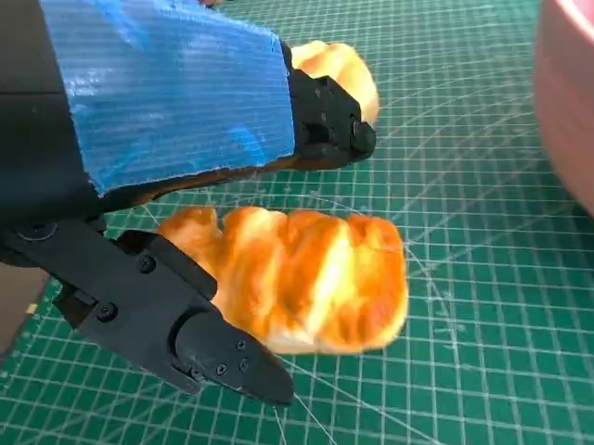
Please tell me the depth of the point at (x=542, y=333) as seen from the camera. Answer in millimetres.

148 mm

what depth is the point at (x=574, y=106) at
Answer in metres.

0.120 m

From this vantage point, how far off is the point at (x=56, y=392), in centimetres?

16.6 cm

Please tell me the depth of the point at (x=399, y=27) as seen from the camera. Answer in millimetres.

297 mm

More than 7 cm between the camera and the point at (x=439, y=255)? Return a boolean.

True

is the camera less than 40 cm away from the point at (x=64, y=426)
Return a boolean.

True

